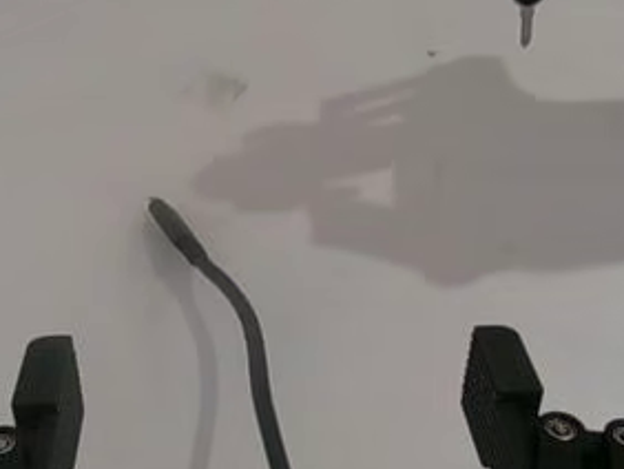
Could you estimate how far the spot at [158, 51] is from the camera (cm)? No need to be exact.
42 cm
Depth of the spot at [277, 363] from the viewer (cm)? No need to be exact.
31 cm
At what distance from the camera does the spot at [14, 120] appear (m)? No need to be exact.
0.39 m
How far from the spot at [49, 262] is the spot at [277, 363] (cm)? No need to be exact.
10 cm
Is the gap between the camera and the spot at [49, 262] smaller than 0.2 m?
no
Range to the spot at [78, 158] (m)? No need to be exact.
0.38 m
